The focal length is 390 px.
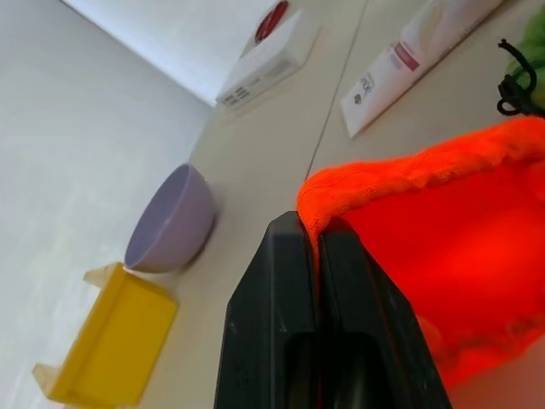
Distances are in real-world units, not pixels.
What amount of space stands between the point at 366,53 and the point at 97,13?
2.602 feet

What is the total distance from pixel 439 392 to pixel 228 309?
0.035 m

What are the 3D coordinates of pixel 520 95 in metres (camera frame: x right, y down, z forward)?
(0.106, -0.047, 0.166)

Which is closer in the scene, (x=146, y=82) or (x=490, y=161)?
(x=490, y=161)

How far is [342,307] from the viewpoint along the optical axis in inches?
2.50

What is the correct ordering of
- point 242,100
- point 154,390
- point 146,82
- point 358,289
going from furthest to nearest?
point 146,82, point 242,100, point 154,390, point 358,289

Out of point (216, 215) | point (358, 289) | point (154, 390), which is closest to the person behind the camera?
point (358, 289)

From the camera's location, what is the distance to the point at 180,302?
42.8 cm

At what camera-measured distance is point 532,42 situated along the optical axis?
0.184m

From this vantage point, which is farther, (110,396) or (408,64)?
(110,396)

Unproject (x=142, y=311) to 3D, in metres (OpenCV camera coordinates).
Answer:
(-0.134, 0.110, 0.402)

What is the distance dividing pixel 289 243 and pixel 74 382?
0.373 meters

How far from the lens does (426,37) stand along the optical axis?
0.263 metres

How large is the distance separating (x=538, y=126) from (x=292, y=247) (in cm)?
6.8

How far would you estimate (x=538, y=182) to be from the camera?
97 millimetres

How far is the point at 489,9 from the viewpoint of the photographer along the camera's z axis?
244mm

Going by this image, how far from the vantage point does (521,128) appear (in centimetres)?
9.2

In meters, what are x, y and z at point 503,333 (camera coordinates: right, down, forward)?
(0.066, 0.037, 0.112)

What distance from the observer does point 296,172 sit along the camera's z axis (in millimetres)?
362

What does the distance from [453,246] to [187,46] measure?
1.026 m

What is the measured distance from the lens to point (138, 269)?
0.423 metres

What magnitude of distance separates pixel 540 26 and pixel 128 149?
2.839 ft

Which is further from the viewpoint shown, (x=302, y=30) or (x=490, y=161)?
(x=302, y=30)
